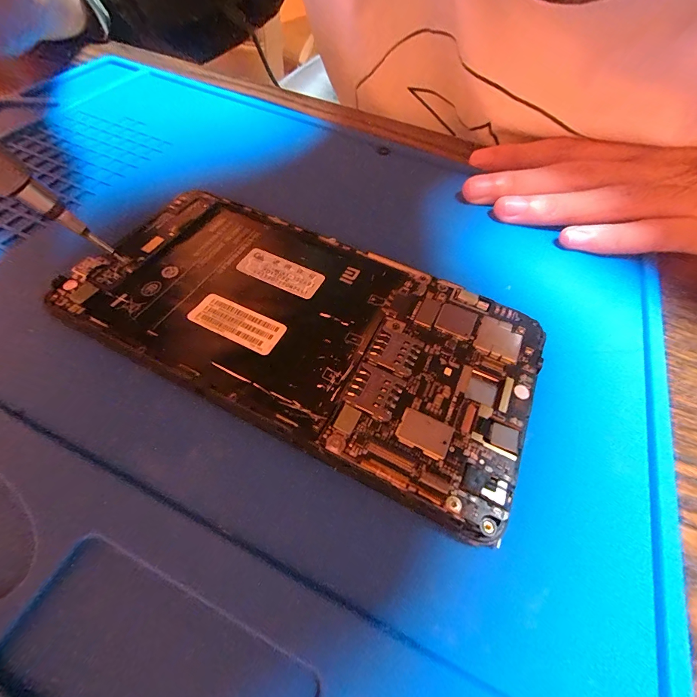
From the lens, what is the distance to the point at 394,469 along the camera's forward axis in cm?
8.1

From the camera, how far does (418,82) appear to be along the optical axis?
210 mm

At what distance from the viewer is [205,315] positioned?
106mm

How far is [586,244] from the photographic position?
13.9cm

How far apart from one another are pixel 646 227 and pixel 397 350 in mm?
124

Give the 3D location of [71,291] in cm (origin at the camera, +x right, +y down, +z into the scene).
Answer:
(-8.9, -1.8, 10.7)

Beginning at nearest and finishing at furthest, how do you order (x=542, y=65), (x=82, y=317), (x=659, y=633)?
(x=659, y=633)
(x=82, y=317)
(x=542, y=65)

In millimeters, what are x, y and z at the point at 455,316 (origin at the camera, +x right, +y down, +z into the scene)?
(35, -10, 108)

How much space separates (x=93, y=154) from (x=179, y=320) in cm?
11.6

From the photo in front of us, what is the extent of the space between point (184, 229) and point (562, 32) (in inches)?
6.97

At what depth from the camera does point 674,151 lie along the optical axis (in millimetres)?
142

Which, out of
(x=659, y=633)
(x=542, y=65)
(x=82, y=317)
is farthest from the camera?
(x=542, y=65)

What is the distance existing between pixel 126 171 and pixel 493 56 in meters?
0.18

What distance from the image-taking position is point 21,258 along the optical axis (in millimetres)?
119

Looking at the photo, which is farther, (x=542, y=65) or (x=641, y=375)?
(x=542, y=65)

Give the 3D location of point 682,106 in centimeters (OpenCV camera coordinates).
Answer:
(13.1, -9.4, 13.0)

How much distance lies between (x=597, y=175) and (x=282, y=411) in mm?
164

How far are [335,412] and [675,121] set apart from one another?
178mm

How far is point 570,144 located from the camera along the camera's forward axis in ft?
0.52

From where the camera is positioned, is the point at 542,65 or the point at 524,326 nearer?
the point at 524,326

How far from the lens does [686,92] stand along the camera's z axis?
128 millimetres

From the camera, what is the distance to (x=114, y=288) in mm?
109
